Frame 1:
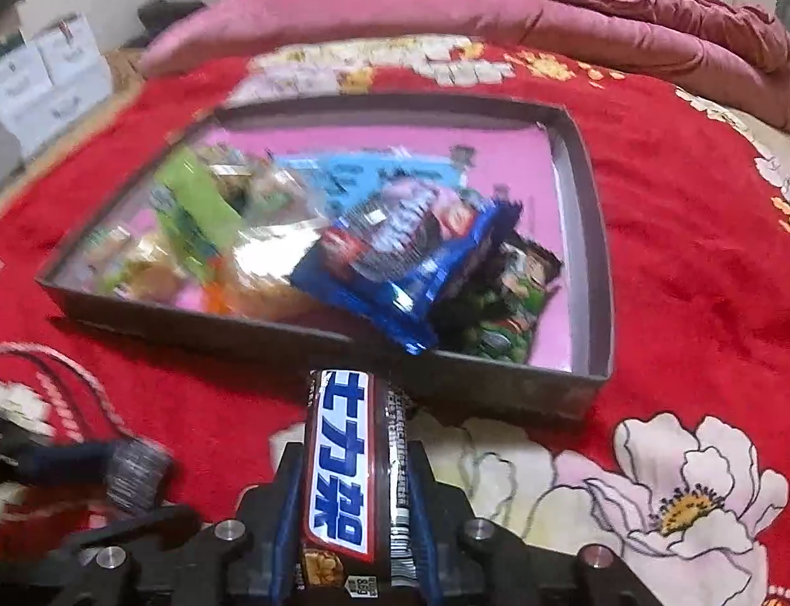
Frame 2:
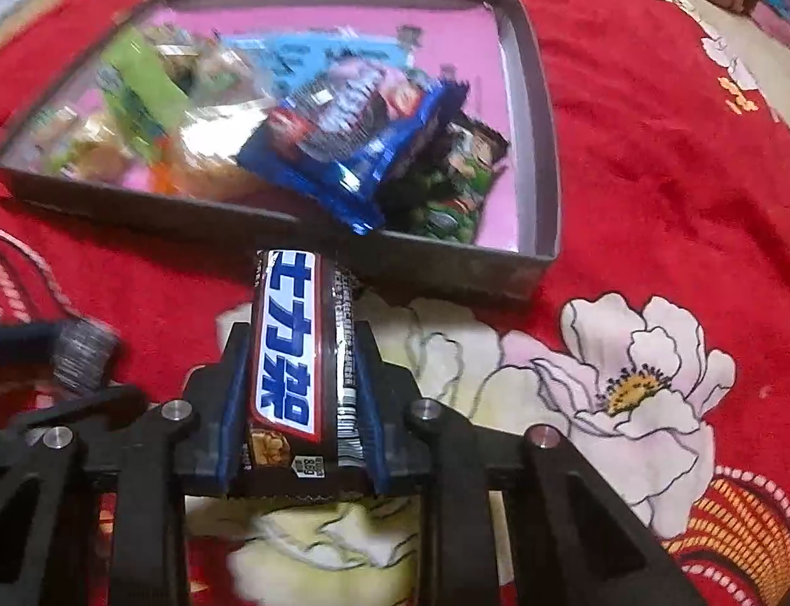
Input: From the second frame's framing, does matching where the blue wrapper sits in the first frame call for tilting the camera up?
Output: yes
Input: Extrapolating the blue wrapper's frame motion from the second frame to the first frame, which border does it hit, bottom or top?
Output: bottom
